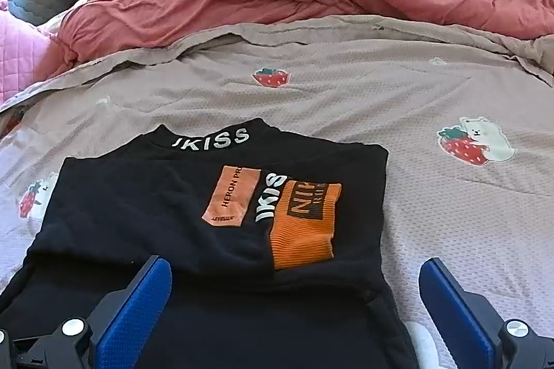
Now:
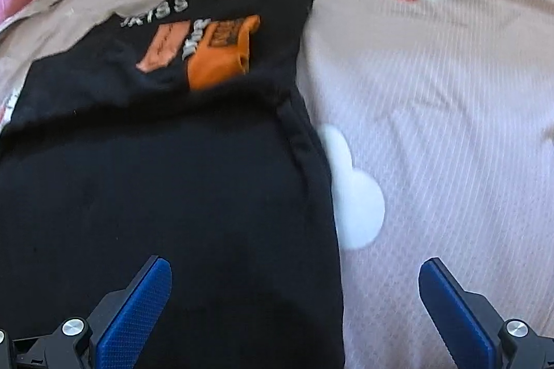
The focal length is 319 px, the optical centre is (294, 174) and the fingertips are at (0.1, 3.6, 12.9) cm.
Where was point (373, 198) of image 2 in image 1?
out of view
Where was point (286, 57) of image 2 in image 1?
[374, 243]
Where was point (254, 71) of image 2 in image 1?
[343, 257]
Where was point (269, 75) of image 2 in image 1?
[360, 264]
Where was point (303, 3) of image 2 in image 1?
[381, 166]
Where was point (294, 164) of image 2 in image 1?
[388, 363]
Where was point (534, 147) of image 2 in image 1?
out of view
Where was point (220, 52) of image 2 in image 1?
[304, 226]
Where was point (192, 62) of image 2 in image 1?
[272, 233]
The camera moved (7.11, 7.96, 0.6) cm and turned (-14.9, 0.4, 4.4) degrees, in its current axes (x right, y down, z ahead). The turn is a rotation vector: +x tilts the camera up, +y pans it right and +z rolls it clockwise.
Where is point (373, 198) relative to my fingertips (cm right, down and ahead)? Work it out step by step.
In image 1: out of view, so can't triangulate
Depth by eye ≈ 18.9 cm
Right of the camera = (x - centre x) × depth / focal length = (373 - 294) × 18.9 / 319 = 4.7 cm
Down from the camera = (y - centre y) × depth / focal length = (198 - 174) × 18.9 / 319 = 1.4 cm
From the fingertips = (right, down, depth) - fingertips = (4.7, 1.4, 18.9) - (0.1, 3.6, 12.9) = (4.6, -2.2, 6.0) cm
If I closed now, would that point be between the fingertips? no
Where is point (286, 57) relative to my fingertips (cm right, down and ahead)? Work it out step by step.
In image 1: (374, 243)
Lens distortion: too large to triangulate
Depth by eye ≈ 25.4 cm
Right of the camera ≈ -0.7 cm
Down from the camera ≈ -9.7 cm
From the fingertips = (right, down, depth) - fingertips = (-0.7, -9.7, 25.4) - (0.1, 3.6, 12.9) = (-0.8, -13.3, 12.5) cm
If I closed now, would that point be between the fingertips? no
